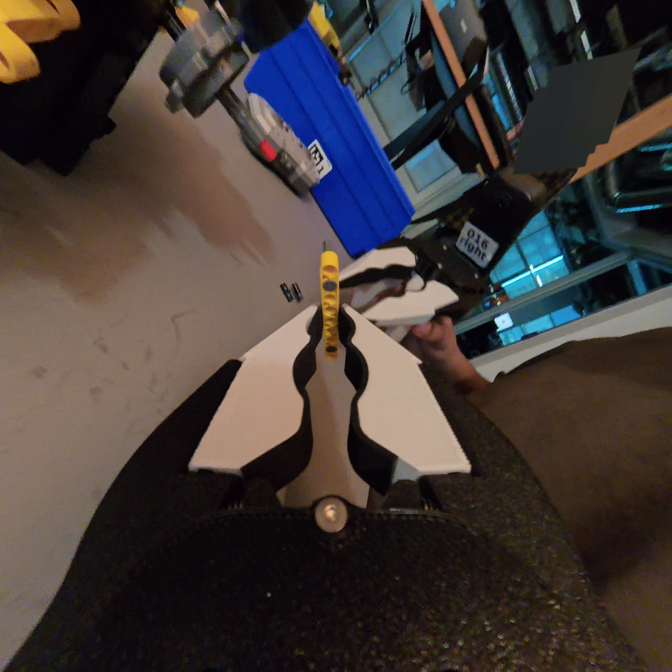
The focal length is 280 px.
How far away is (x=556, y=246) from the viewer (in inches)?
192.95

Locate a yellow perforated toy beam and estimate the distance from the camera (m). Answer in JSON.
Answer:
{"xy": [329, 280], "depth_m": 0.116}

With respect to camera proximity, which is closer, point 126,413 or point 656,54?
point 126,413

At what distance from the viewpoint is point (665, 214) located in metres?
2.952

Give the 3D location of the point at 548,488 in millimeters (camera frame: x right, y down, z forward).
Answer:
(151, 108, 200)

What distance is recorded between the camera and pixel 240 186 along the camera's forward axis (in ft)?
0.841

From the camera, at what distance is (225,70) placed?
0.318ft

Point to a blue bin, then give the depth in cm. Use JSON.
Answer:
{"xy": [327, 145], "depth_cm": 37.1}

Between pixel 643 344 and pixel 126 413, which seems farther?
pixel 643 344

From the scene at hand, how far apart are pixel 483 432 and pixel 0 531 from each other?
0.432ft

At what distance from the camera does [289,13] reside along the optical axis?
0.104m

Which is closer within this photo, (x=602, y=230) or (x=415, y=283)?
(x=415, y=283)

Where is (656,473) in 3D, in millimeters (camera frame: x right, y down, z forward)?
(203, 87, 179)

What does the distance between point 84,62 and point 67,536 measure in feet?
0.506

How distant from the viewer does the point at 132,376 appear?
4.67 inches

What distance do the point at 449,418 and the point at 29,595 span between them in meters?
0.122

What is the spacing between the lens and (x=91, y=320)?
0.115m

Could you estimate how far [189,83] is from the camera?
0.307 feet
